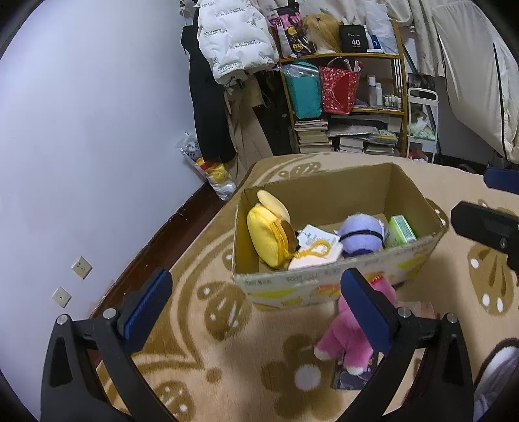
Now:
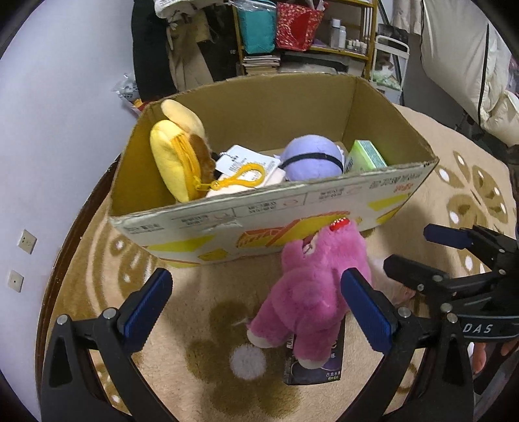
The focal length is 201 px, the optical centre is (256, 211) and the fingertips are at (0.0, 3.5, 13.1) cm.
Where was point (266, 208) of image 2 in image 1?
[334, 272]
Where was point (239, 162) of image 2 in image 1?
[312, 238]
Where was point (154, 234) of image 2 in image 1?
[263, 286]
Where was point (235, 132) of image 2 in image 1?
[305, 212]
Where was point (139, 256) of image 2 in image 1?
[225, 301]
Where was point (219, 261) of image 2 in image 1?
[293, 306]
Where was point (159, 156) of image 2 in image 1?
[256, 232]
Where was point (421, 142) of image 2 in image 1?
[434, 217]
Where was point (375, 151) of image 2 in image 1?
[406, 223]
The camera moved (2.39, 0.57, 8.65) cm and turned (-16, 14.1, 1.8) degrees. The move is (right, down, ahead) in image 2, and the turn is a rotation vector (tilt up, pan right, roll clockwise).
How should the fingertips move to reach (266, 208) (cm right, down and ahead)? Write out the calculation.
Same point in image 1: (334, 272)
Lens distortion: too large to triangulate
Depth ≈ 11.2 cm
Right of the camera = (x - centre x) × depth / focal length = (266 - 256) × 11.2 / 201 = 0.6 cm
Down from the camera = (y - centre y) × depth / focal length = (208 - 211) × 11.2 / 201 = -0.2 cm
From the fingertips = (right, down, depth) - fingertips = (0.6, -0.2, 11.2) - (0.0, 3.5, 13.1) = (0.6, -3.7, -1.9) cm
Between the fingers? no
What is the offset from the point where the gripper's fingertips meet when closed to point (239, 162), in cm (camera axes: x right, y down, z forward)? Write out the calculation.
Same point in image 1: (312, 238)
Lens distortion: too large to triangulate
Depth ≈ 18.1 cm
Right of the camera ≈ -1.6 cm
Down from the camera ≈ -4.6 cm
From the fingertips = (right, down, depth) - fingertips = (-1.6, -4.6, 18.1) - (0.0, 3.5, 13.1) = (-1.6, -8.1, 5.0) cm
Between the fingers? no
